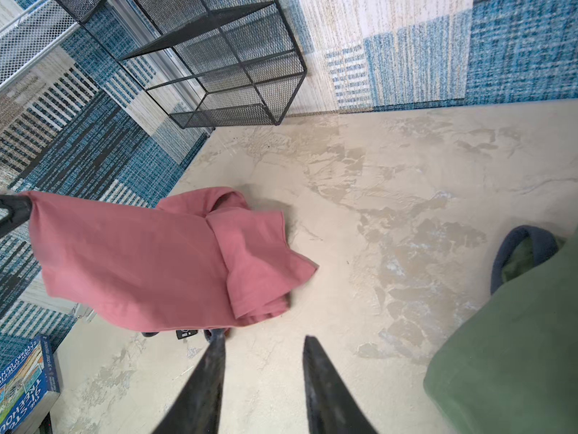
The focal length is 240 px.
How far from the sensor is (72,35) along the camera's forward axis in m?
0.471

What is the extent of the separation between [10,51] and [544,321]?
30.97 inches

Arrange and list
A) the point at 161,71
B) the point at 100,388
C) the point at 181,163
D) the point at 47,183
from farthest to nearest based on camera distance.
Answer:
the point at 181,163 > the point at 161,71 > the point at 47,183 > the point at 100,388

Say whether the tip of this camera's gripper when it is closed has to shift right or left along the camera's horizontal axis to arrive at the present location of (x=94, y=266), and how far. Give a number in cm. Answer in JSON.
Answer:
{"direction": "left", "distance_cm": 16.3}

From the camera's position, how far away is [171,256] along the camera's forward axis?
0.895 ft

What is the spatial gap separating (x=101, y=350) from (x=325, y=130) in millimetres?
576

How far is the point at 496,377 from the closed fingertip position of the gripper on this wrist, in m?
0.182

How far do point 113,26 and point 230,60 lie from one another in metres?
0.299

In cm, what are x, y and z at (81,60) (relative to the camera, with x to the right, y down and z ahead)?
(-46.1, -32.6, 49.0)

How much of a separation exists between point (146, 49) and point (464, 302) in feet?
1.919

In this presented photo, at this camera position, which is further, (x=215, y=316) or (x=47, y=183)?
(x=47, y=183)

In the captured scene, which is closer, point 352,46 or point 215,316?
point 215,316

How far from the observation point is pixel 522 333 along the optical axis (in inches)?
7.42

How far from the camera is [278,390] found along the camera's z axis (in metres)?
0.274

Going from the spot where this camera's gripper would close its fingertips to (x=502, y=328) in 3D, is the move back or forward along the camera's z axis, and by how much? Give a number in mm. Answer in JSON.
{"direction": "forward", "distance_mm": 103}

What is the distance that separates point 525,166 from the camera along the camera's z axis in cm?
29.1

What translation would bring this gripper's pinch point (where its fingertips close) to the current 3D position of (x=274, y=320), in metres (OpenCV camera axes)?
(-0.010, 0.077, 0.224)

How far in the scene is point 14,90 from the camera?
42.0cm

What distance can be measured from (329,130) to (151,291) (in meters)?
0.383

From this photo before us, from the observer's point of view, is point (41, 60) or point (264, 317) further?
point (41, 60)

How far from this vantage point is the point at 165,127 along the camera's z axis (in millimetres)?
664

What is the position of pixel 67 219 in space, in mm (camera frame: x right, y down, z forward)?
(-195, 2, 194)

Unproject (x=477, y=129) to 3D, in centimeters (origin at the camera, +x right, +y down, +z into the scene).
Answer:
(23.8, -10.5, 33.8)

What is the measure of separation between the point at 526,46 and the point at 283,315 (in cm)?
41.5

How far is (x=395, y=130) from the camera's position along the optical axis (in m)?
0.395

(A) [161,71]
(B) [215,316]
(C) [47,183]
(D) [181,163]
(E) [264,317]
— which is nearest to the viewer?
(B) [215,316]

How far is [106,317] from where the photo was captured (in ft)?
0.685
